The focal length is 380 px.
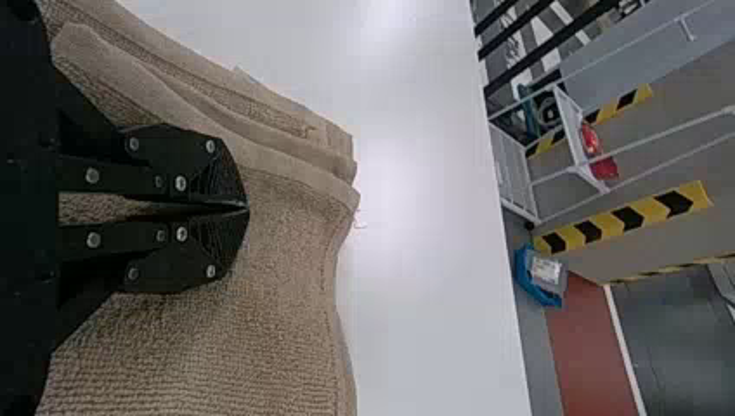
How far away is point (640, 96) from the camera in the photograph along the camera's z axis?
198.9 cm

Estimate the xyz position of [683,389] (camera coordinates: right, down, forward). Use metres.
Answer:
(2.290, 1.348, 2.754)

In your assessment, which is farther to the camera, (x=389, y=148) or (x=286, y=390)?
(x=389, y=148)

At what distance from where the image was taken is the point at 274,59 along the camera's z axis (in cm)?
29.0

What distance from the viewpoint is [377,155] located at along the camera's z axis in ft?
1.053

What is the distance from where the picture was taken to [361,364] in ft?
0.768

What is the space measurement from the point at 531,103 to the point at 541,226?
90.0 cm

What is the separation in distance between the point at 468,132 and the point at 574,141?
1.614 metres

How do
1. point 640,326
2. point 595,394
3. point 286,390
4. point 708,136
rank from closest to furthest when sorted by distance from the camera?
point 286,390 < point 708,136 < point 595,394 < point 640,326

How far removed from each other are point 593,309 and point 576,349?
45.3cm

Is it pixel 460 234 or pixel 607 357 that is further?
pixel 607 357

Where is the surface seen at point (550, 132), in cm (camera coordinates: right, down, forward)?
(111.1, -46.3, 234.9)

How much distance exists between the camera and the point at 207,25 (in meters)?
0.260

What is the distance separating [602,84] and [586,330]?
1.433m

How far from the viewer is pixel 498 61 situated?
293.6cm

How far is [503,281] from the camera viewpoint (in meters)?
0.364

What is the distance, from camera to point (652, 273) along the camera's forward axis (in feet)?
7.633
